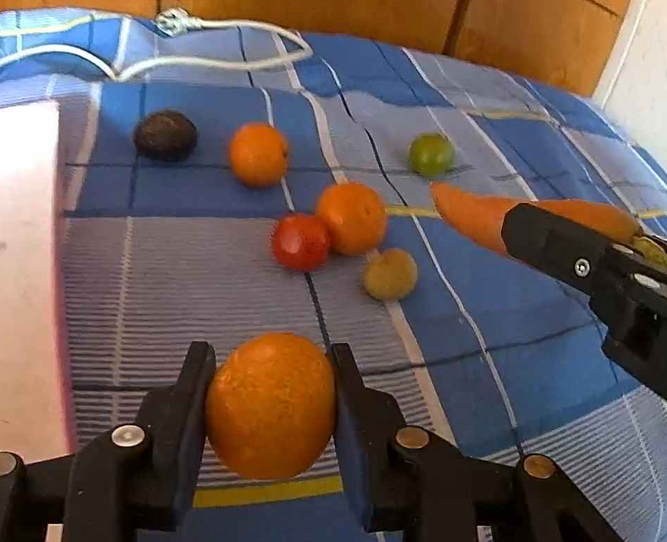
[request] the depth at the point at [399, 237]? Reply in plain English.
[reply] By my estimate, the point at [399, 237] is 26.0 cm from the camera.
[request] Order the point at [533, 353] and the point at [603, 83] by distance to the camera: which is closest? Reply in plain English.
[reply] For the point at [533, 353] versus the point at [603, 83], closer to the camera is the point at [533, 353].
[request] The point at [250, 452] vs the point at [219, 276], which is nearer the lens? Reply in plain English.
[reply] Of the point at [250, 452] and the point at [219, 276], the camera is closer to the point at [250, 452].
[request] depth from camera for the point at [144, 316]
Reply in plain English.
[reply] The depth at the point at [144, 316] is 17.9 cm.
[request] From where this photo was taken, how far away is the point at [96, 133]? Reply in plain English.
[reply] From the viewpoint of this photo, the point at [96, 133] is 25.7 cm away.
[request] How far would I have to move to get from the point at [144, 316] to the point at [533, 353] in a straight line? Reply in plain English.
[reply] A straight line from the point at [144, 316] to the point at [533, 353] would be 20.1 cm long.
